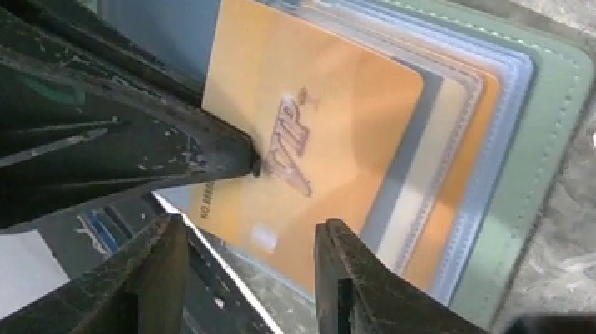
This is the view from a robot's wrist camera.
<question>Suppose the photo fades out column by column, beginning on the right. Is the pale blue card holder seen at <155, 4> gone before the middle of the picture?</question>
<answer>No</answer>
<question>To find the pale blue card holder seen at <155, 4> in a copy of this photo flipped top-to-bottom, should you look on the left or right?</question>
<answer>Left</answer>
